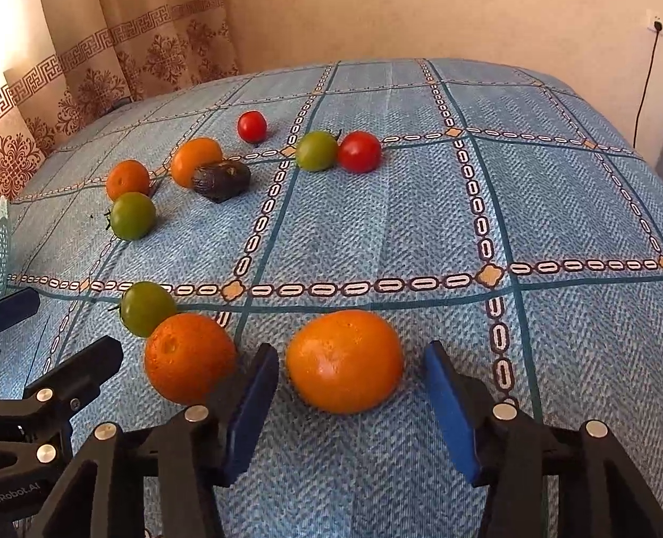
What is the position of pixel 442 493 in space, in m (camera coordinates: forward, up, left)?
(0.088, -0.077, -0.037)

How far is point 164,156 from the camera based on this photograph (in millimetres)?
276

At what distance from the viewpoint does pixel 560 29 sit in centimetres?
62.0

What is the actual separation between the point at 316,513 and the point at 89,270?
0.709 feet

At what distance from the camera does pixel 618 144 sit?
0.637 feet

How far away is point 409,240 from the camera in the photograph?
163 mm

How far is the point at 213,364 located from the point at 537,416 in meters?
0.121

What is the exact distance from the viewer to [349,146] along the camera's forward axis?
0.653ft

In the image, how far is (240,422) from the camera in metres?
0.076

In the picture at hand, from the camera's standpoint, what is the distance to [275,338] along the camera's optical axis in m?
0.141

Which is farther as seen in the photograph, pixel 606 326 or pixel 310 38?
pixel 310 38

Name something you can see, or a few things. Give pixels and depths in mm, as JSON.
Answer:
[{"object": "large orange", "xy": [346, 361], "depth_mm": 99}, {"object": "green tomato", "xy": [147, 307], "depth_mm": 136}]

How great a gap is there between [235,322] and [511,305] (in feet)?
0.409

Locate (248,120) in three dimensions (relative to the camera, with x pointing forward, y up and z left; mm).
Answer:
(240, 119, 69)

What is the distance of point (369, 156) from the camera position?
7.79 inches

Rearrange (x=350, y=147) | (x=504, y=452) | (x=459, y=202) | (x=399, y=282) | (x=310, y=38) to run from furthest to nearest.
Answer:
(x=310, y=38) > (x=350, y=147) > (x=459, y=202) > (x=399, y=282) > (x=504, y=452)

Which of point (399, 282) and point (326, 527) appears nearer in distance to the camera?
point (326, 527)

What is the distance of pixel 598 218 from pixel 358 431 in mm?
178
